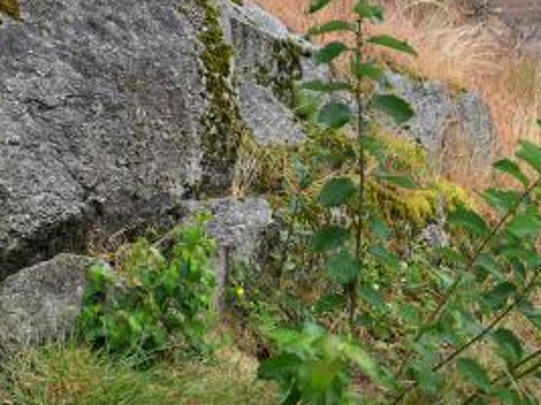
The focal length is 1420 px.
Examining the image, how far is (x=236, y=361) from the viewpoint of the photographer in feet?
13.6

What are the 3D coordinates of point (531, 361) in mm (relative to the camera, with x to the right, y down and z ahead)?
(717, 437, 4081)

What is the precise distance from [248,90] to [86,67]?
42.5 inches

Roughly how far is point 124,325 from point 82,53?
1.09 m

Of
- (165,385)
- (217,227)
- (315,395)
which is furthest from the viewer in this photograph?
(217,227)

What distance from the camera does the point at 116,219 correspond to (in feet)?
15.0

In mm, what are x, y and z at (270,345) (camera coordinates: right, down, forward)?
(-3, 452, 4580)

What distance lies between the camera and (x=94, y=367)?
3767mm

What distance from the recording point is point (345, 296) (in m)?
3.75

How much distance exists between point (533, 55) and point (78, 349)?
217 inches

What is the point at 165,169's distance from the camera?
478cm

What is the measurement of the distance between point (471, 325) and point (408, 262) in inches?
63.8

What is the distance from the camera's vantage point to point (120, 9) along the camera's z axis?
16.1 ft

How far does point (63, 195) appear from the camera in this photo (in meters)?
4.37

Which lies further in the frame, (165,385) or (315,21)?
(315,21)

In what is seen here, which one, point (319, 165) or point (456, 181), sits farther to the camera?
point (456, 181)

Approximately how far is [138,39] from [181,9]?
0.32 m

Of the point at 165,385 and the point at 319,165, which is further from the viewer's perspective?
the point at 319,165

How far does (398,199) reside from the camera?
545 centimetres

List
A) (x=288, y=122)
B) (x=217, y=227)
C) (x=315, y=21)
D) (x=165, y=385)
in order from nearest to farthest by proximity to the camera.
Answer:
(x=165, y=385)
(x=217, y=227)
(x=288, y=122)
(x=315, y=21)

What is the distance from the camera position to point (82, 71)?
15.2 feet

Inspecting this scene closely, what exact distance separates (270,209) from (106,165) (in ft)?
2.28

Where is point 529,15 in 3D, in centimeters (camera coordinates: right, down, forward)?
(225, -164, 1264)
